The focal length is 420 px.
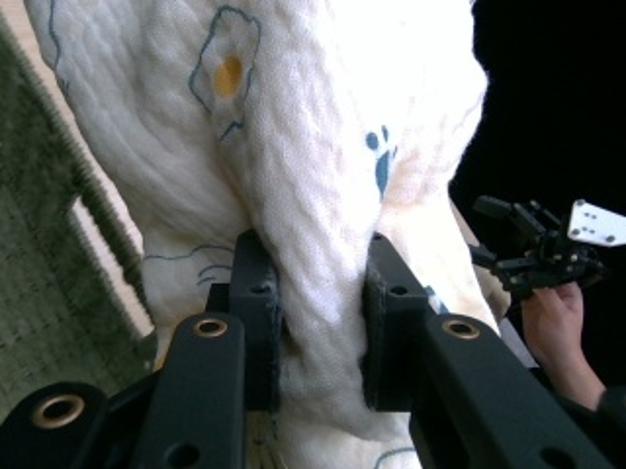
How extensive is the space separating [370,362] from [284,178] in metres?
0.039

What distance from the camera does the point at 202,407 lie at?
0.174 ft

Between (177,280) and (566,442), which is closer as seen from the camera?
(566,442)

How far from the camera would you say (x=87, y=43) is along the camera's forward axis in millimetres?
93

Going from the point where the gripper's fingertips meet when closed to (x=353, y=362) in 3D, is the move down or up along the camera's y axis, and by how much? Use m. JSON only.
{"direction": "down", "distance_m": 0.019}

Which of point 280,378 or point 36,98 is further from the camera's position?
point 36,98

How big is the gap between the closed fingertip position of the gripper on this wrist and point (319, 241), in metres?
0.033

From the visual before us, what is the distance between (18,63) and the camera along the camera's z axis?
0.635 ft

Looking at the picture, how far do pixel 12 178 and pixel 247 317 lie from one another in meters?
0.262

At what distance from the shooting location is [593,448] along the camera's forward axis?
0.052 meters

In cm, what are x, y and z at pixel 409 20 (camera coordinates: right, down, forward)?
(1.9, -4.2, 8.5)

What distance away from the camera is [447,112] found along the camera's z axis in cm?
9.5

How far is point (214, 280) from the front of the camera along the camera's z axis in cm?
10.8

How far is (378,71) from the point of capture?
0.263 ft

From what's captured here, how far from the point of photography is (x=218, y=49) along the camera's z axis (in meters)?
0.084

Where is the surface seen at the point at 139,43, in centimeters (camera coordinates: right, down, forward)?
(-3.9, -4.3, 9.1)

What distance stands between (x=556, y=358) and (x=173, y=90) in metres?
0.587

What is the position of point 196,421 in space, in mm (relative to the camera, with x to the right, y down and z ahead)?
(-14, 23, 51)

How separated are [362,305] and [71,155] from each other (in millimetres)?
168

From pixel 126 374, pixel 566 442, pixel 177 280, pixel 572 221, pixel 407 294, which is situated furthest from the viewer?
pixel 572 221

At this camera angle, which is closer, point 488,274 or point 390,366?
point 390,366

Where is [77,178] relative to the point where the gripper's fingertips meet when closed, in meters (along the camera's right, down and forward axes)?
(-0.112, -0.033, 0.079)

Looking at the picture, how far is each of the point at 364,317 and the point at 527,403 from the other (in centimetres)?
3.3

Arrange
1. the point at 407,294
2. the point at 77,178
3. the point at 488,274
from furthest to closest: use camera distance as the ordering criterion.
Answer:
1. the point at 488,274
2. the point at 77,178
3. the point at 407,294

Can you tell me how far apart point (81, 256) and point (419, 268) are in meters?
0.196

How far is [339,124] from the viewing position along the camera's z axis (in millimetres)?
78

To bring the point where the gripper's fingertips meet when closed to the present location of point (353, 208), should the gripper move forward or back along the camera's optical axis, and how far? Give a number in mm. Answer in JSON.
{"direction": "back", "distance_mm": 31}
